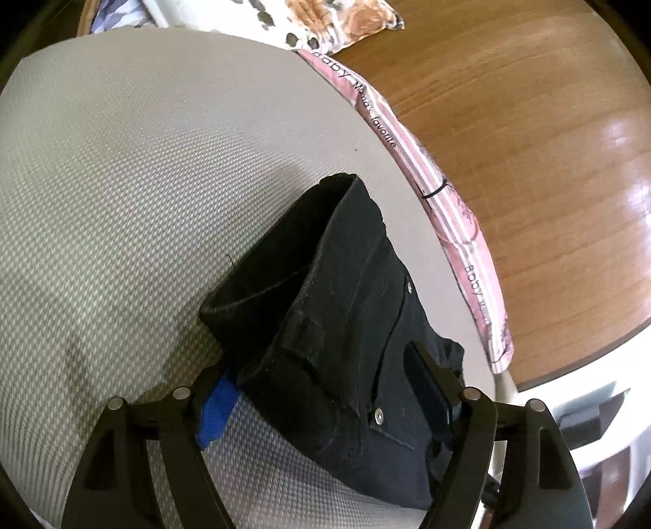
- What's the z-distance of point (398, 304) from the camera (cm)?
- 17.5 cm.
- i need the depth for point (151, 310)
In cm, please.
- 8.5 cm.
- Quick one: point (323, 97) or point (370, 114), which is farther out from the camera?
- Point (370, 114).
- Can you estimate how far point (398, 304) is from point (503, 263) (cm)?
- 70.2 cm.
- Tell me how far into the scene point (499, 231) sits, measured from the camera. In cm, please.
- 60.9 cm.
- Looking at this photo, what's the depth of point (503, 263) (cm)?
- 65.3 cm.
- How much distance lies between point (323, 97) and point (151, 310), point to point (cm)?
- 38.8 cm.
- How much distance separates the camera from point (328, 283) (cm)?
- 11.0 cm.
